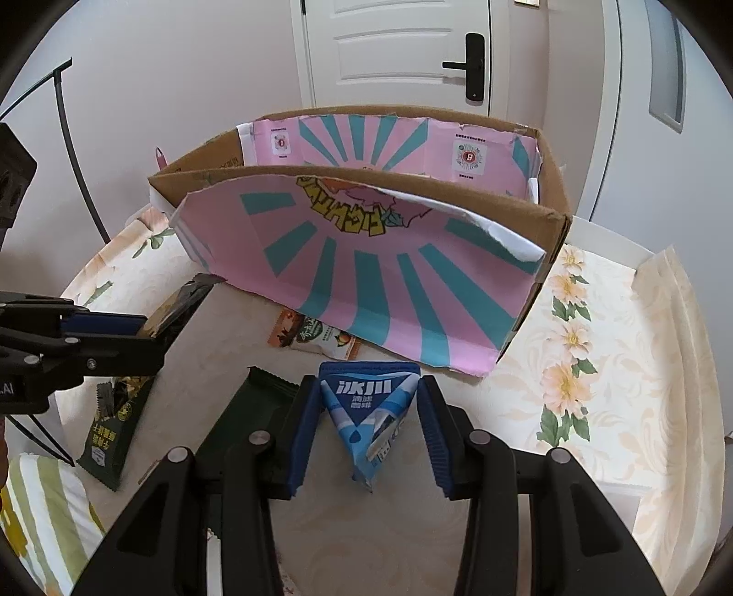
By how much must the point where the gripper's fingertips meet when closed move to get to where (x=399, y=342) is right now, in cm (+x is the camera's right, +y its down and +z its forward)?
(1.7, -2.0, 2.3)

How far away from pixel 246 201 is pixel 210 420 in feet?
0.404

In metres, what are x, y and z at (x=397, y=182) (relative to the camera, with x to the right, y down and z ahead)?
(0.011, -0.047, 0.093)

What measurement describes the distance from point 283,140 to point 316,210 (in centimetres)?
24.3

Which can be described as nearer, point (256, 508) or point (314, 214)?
point (256, 508)

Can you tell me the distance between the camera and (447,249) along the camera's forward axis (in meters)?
0.103

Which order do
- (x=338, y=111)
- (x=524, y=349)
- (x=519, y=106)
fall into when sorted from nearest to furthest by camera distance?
(x=524, y=349)
(x=338, y=111)
(x=519, y=106)

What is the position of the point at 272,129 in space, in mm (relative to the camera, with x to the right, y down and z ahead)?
(-115, -224, 276)

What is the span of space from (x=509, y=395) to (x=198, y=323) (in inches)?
8.50

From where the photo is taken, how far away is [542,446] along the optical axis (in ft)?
0.370

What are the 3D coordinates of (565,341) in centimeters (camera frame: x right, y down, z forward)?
(13.5, 1.9, 15.5)

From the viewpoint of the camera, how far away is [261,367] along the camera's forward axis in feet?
0.519

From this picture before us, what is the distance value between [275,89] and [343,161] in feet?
3.280

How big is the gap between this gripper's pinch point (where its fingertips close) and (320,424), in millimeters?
32

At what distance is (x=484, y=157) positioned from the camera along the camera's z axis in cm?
19.8

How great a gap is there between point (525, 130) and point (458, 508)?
10.15 inches

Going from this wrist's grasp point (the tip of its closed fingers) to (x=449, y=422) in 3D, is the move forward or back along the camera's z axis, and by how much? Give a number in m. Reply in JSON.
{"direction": "back", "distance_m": 0.046}

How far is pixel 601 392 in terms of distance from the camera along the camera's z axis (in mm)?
126

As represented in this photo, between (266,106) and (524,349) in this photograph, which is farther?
(266,106)

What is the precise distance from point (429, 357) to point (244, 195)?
13.0 centimetres

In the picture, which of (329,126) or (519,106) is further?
(519,106)

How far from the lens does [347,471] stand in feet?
0.382

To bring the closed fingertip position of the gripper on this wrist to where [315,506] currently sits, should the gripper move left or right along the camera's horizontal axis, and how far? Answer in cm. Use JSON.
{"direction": "left", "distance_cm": 2.4}

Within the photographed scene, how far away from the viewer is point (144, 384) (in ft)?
0.472

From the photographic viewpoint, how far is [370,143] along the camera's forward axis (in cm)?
24.1

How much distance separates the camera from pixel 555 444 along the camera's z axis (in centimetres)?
11.2

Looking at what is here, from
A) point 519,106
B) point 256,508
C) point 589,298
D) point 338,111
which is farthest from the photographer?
point 519,106
